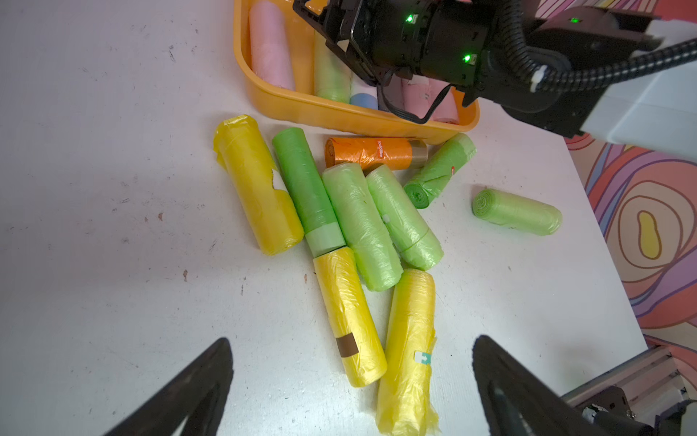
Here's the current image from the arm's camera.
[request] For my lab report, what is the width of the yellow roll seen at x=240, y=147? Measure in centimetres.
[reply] 4.7
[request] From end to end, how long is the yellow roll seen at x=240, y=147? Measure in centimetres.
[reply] 14.3
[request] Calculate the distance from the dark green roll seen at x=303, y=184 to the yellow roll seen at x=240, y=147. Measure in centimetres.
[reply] 7.4
